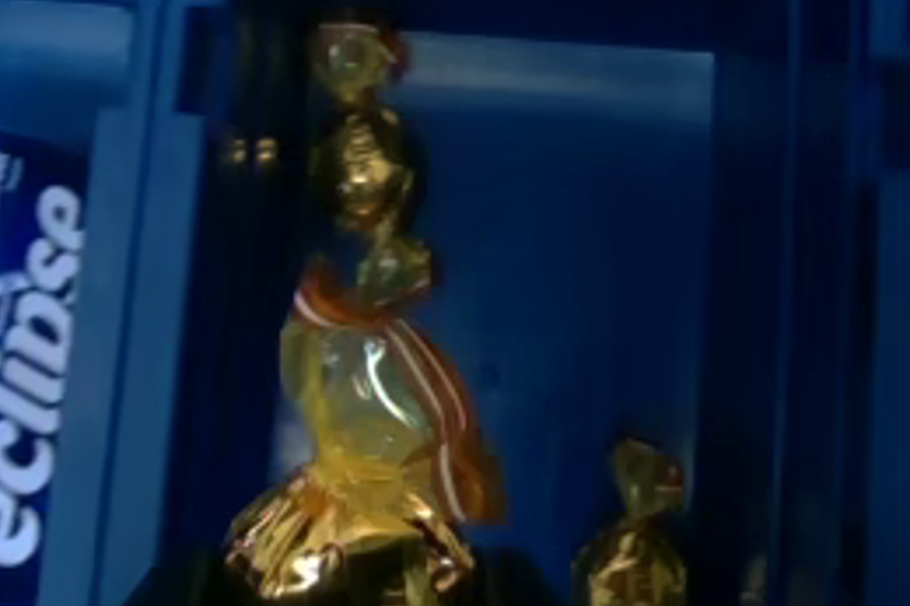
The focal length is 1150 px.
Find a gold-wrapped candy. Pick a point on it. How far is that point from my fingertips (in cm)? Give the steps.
Where the fingertips would meet: pixel (371, 553), depth: about 9.9 cm
Gold-wrapped candy: pixel (628, 562), depth: about 19.9 cm
Forward = object depth - fingertip depth = 19.9 - 9.9 = 10.0 cm
Right of the fingertips: about 4.5 cm
Down from the fingertips: about 3.2 cm
Total distance = sqrt(forward^2 + right^2 + down^2) = sqrt(10.0^2 + 4.5^2 + 3.2^2) = 11.4 cm
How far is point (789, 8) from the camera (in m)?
0.182
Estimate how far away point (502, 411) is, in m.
0.217
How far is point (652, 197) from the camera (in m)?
0.223
